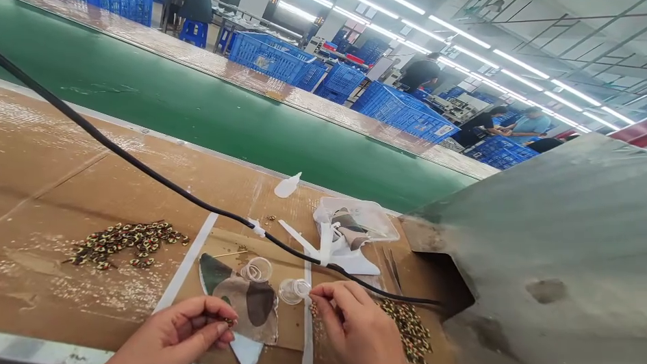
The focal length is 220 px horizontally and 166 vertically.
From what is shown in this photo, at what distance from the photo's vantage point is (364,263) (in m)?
0.461

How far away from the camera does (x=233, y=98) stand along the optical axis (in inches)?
27.66

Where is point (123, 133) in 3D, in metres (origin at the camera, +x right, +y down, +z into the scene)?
(-0.407, -0.128, 0.357)

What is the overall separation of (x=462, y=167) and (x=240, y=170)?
1436 millimetres

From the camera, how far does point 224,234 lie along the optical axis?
0.345 m

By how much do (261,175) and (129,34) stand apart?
1.116 meters

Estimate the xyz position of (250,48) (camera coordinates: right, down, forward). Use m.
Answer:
(-0.384, -0.962, 1.014)

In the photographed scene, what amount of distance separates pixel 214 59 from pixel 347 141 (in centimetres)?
91.4

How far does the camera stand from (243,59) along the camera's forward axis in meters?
1.061

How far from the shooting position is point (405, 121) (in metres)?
1.560

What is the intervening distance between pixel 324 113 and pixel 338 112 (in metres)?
0.147

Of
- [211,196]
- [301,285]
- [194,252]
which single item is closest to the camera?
[194,252]

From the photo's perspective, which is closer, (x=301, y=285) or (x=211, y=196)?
(x=301, y=285)

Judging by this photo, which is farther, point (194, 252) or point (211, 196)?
point (211, 196)

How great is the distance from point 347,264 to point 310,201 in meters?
0.172

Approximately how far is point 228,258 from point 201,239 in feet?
0.186

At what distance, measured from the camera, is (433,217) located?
23.35 inches

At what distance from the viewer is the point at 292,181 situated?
447mm

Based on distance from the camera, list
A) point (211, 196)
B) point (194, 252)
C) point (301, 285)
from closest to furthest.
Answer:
point (194, 252), point (301, 285), point (211, 196)

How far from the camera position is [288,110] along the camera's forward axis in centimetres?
87.8

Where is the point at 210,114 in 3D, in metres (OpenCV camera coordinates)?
(-0.331, -0.263, 0.566)

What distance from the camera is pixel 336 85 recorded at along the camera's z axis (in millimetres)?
2868
